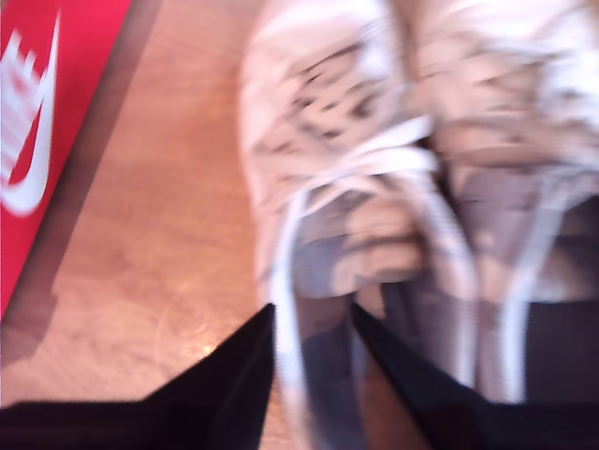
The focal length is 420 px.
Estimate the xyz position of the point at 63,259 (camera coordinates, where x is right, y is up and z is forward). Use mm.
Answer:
(-155, -22, 275)

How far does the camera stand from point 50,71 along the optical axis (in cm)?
23.6

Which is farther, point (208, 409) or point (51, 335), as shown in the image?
point (51, 335)

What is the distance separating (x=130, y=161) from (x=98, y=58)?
6.6 centimetres

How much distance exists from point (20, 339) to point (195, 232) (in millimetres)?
130

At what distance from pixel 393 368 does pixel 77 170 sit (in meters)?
0.27

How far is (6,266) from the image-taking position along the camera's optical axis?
0.811ft

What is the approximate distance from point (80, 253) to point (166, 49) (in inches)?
5.78

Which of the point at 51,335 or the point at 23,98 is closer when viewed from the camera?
the point at 23,98

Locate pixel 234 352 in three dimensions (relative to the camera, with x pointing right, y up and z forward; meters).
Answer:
(-0.016, -0.029, 0.098)

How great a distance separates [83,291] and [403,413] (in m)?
0.25

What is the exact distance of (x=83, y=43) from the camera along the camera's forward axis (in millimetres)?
254

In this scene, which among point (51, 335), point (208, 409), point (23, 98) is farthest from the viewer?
point (51, 335)

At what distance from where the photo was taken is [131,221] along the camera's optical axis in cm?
27.3

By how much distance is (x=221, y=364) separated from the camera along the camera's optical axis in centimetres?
9.2

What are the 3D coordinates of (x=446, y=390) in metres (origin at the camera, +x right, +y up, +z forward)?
(0.027, -0.032, 0.083)

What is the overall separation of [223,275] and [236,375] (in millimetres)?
176

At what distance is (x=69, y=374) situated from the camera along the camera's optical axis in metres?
0.26

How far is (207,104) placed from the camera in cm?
27.9

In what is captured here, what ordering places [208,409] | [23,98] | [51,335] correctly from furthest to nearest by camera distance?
[51,335] > [23,98] > [208,409]

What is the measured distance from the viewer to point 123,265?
0.882 feet

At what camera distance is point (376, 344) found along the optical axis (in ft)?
0.34
